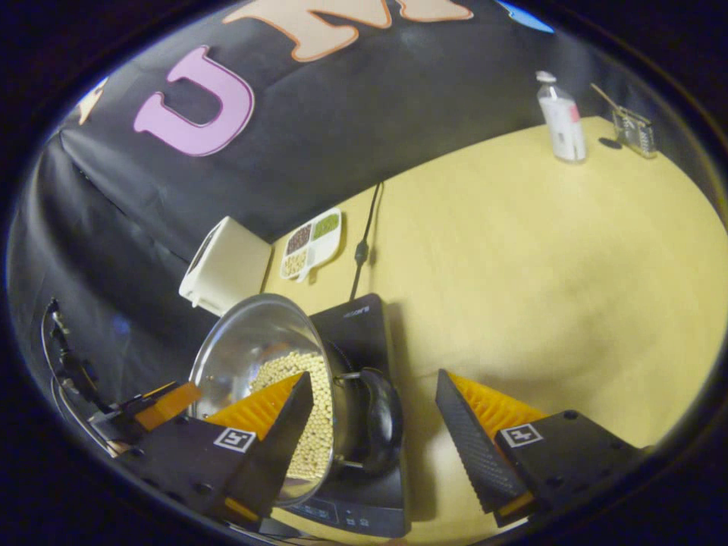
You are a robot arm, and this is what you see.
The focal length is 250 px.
| measured depth of point (x=463, y=374) | 20.9 centimetres |
| point (x=422, y=362) depth value | 24.4 centimetres |
| larger camera distance point (x=184, y=273) or point (x=385, y=232) | point (x=184, y=273) |
